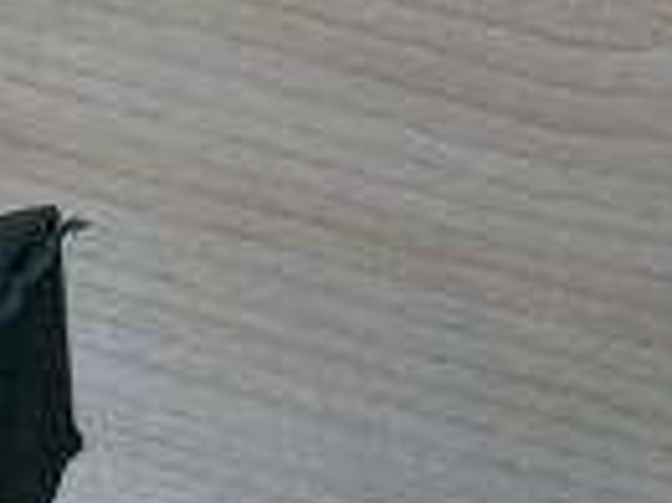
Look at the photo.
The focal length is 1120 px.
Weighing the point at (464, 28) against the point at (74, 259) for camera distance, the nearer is the point at (74, 259).
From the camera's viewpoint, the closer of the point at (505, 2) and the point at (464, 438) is the point at (464, 438).
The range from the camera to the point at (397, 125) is 177 mm.
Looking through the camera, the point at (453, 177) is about 172 mm away.
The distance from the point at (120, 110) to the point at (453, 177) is 54 mm.
